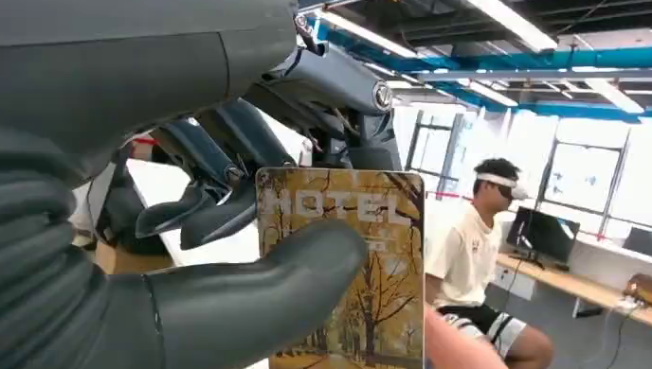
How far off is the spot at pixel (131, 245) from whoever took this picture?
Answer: approximately 3.2 feet
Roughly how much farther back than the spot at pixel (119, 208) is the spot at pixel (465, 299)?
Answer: approximately 3.0 feet
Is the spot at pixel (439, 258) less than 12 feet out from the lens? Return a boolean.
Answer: true
